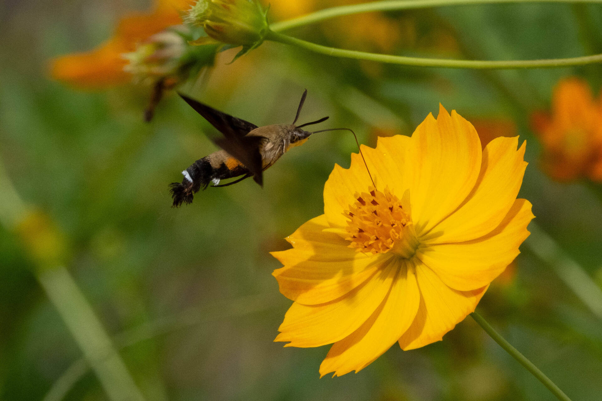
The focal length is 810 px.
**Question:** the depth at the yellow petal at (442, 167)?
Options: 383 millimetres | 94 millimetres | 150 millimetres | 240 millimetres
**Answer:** 150 millimetres

